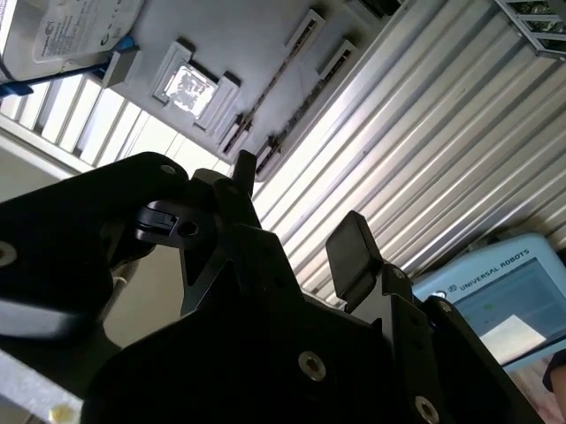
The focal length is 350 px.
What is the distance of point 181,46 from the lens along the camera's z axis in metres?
0.290

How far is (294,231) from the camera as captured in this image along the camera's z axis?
406mm

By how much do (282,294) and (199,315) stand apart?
1.8 cm

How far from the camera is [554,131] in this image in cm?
33.9

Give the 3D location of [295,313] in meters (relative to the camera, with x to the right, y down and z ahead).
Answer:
(0.003, 0.021, 0.073)

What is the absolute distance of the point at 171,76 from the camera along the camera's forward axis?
302 millimetres

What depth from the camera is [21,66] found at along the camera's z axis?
19.2 cm

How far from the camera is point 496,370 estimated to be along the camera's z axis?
9.3cm

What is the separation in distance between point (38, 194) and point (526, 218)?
17.97 inches

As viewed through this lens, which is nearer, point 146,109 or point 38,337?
point 38,337

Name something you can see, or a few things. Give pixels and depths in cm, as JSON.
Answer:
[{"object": "ram", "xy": [270, 98], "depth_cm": 32.0}]

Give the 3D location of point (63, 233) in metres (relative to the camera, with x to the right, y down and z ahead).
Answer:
(-0.046, 0.005, 0.073)

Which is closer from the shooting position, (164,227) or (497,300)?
(164,227)

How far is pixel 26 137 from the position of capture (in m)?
0.352

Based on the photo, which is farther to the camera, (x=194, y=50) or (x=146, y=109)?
(x=146, y=109)

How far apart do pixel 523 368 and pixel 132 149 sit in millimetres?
717

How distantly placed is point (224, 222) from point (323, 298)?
382 mm

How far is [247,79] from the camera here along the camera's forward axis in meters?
0.312
